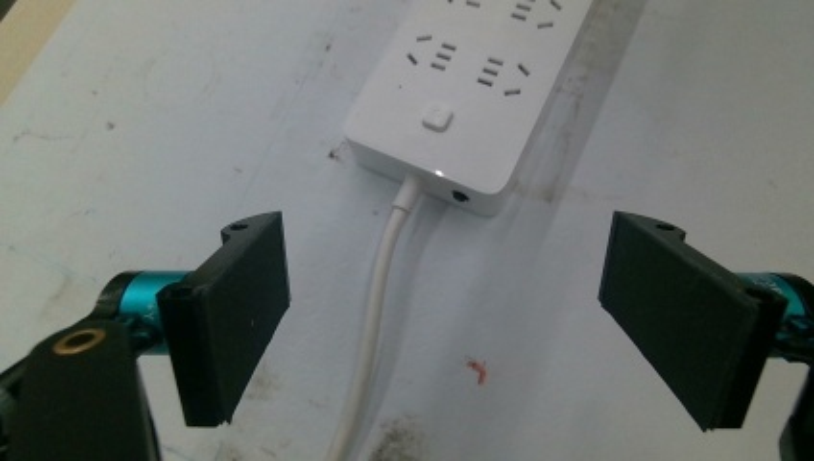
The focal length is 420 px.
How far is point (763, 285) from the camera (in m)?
0.076
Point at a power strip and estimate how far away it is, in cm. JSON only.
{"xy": [448, 110], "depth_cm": 19.7}
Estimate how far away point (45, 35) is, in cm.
30.5
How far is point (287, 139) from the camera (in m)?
0.243
